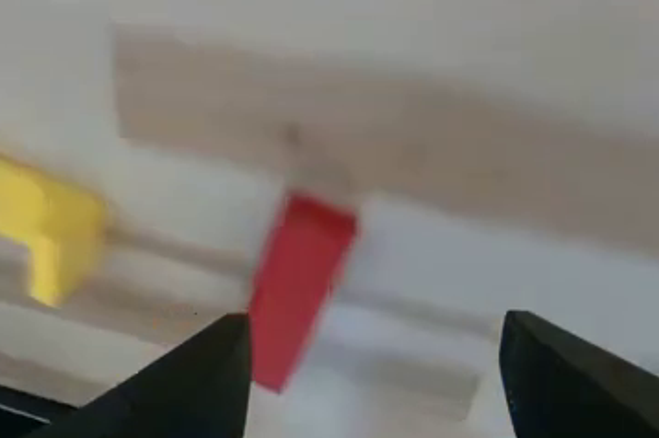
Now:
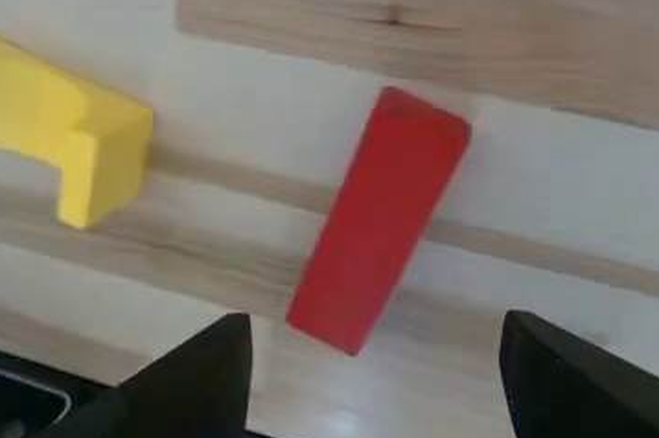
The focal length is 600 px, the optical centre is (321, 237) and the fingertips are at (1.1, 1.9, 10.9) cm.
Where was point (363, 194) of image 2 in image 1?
[280, 266]
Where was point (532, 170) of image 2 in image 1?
[409, 251]
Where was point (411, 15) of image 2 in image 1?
[305, 136]
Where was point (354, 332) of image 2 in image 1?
[279, 373]
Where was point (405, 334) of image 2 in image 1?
[323, 372]
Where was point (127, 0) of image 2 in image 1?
[77, 118]
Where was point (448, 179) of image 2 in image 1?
[344, 257]
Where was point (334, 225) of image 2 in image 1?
[258, 289]
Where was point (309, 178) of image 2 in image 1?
[233, 253]
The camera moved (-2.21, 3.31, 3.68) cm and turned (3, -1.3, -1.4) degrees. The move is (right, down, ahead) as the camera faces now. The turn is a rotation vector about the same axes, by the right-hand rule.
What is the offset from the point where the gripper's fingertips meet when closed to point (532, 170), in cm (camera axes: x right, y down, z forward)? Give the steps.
In image 1: (409, 251)
Lens distortion: small
Without the rotation = (409, 251) rotated by (-3, 1.3, 1.4) degrees = (422, 285)
Shift in y = 285 − 170 = 115 px
Pixels from centre = 285 − 237 = 48 px
Depth = (focal length × move down − pixels from centre × move ahead) / shift = (600 × 3.31 − 48 × 3.68) / 115 = (1986 − 176.64) / 115 = 1809.36 / 115 = 15.7 cm
Right of the camera = (x − centre x) × depth / focal length = (532 − 321) × 15.7 / 600 = 5.5 cm
Down from the camera = (y − centre y) × depth / focal length = (170 − 237) × 15.7 / 600 = -1.8 cm
Offset = (right, down, depth) − fingertips = (5.5, -1.8, 15.7) − (1.1, 1.9, 10.9) = (4.4, -3.7, 4.8) cm
Is that point where the fingertips would close? no
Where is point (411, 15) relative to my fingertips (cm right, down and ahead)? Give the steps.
In image 1: (305, 136)
Lens distortion: small
Without the rotation = (305, 136) rotated by (-3, 1.3, 1.4) degrees = (321, 168)
Shift in y = 168 − 15 = 153 px
Pixels from centre = 168 − 237 = -69 px
Depth = (focal length × move down − pixels from centre × move ahead) / shift = (600 × 3.31 − (-69) × 3.68) / 153 = (1986 − (-253.92)) / 153 = 2239.92 / 153 = 14.6 cm
Right of the camera = (x − centre x) × depth / focal length = (411 − 321) × 14.6 / 600 = 2.2 cm
Down from the camera = (y − centre y) × depth / focal length = (15 − 237) × 14.6 / 600 = -5.4 cm
Offset = (right, down, depth) − fingertips = (2.2, -5.4, 14.6) − (1.1, 1.9, 10.9) = (1.1, -7.3, 3.7) cm
Is that point where the fingertips would close? no
